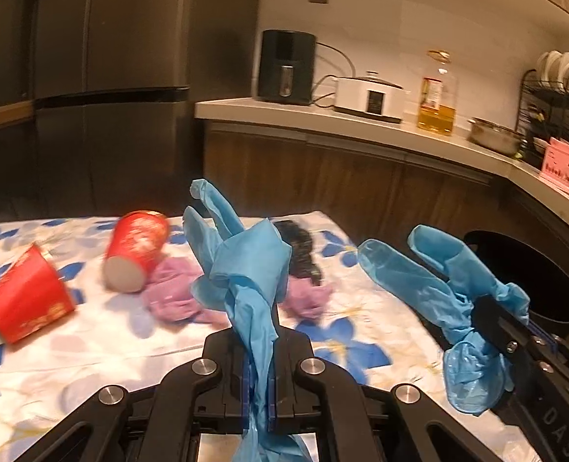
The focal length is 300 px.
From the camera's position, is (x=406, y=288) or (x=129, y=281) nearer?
(x=406, y=288)

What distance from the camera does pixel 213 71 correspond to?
905 millimetres

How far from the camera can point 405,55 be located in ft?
3.69

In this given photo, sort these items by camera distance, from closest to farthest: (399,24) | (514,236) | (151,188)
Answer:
(514,236) → (151,188) → (399,24)

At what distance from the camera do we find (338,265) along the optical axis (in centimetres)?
43.4

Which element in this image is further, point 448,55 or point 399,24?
point 399,24

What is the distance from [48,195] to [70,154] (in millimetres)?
274

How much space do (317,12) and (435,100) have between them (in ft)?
2.15

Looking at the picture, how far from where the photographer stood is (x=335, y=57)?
3.893 ft

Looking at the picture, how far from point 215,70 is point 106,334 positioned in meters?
0.94

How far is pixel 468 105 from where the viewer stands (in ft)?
3.77

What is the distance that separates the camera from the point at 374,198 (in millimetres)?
885

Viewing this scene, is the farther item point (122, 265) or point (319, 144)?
point (319, 144)

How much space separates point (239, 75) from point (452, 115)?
2.878 ft

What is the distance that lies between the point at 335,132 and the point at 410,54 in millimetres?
742

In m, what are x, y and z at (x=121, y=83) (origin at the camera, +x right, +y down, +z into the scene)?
(-0.472, -0.441, 0.728)

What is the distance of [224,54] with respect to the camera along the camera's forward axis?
0.94 meters

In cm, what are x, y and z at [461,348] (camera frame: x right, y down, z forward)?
(9.2, 5.9, 12.9)

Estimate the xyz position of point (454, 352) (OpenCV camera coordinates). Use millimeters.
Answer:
(90, 62, 131)

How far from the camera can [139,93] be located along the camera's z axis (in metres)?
0.74

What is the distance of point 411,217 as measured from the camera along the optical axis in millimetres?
884

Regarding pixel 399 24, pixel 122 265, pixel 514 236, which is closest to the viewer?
pixel 122 265

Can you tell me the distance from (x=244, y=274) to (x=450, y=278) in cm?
11.7
